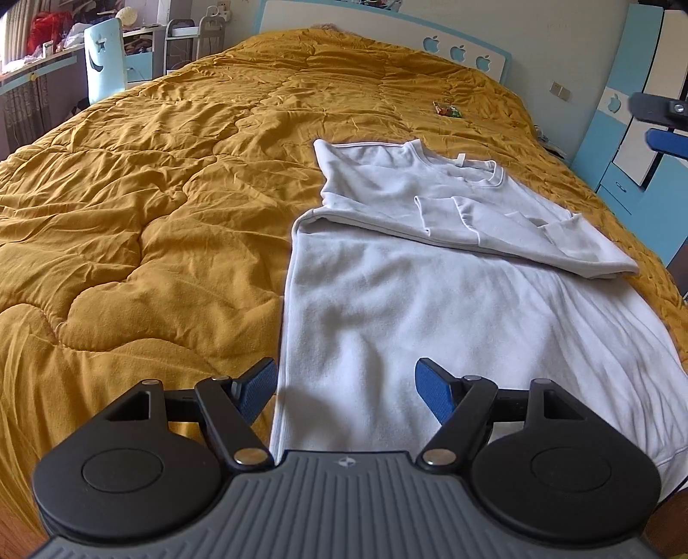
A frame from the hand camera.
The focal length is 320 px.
Prompt: How much distance separates the camera from the spot at pixel (79, 314)?
[A] 21.5 cm
[B] 31.4 cm
[C] 14.7 cm
[D] 46.0 cm
Response: C

Prompt: Okay, how far behind the white long-sleeved sweatshirt at (452, 310) does the small colourful wrapper at (447, 110) sit?
[A] 83.1 cm
[B] 125.2 cm
Response: A

Prompt: So how far is the small colourful wrapper at (447, 110) from the mustard quilt at (151, 194)?
[A] 52.5 cm
[B] 115.0 cm
[C] 251.8 cm
[D] 551.1 cm
Response: B

Prompt: How far is the spot at pixel (134, 197) from where the picture was taken?
[A] 45.2 cm
[B] 27.2 cm
Response: B

Prompt: Is it more than 16 cm from the camera to the mustard quilt at (151, 194)?
[A] Yes
[B] No
Response: A

